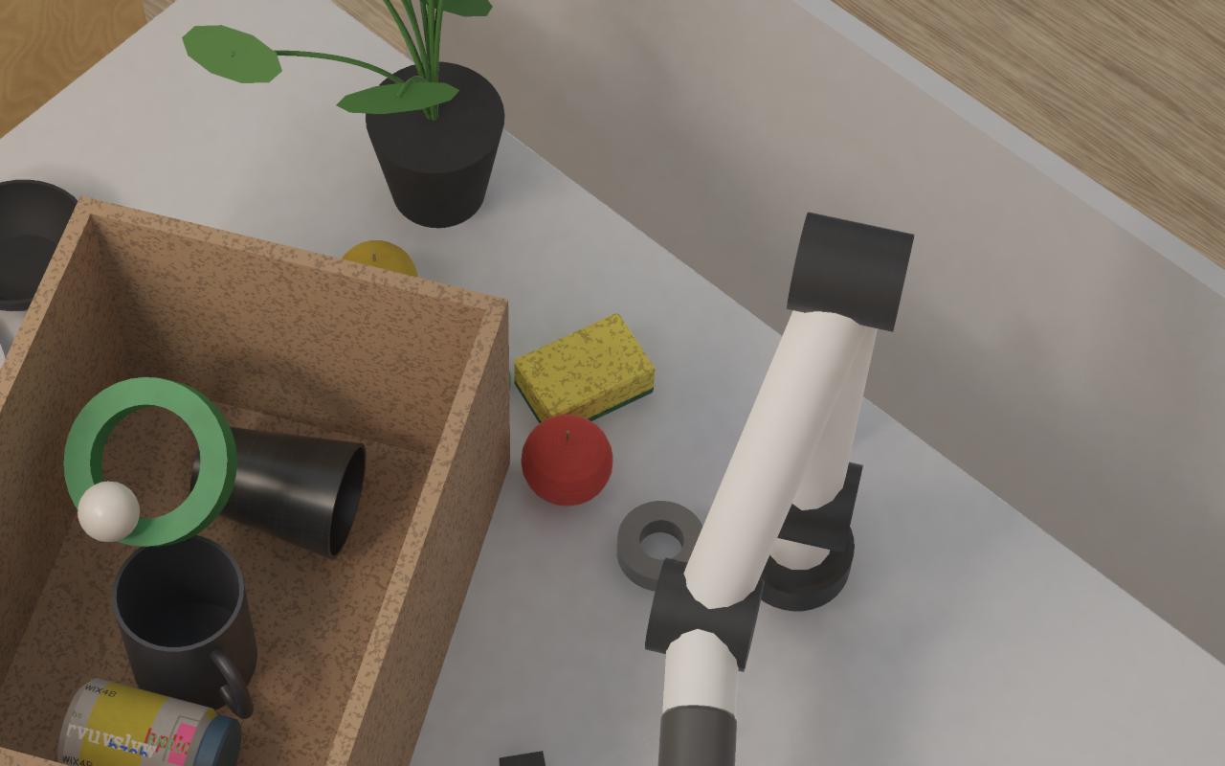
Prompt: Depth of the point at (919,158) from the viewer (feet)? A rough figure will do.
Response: 7 feet.

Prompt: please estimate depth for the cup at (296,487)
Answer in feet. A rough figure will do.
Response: 6 feet.

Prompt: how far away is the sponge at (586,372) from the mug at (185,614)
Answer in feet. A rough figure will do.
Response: 1 foot.

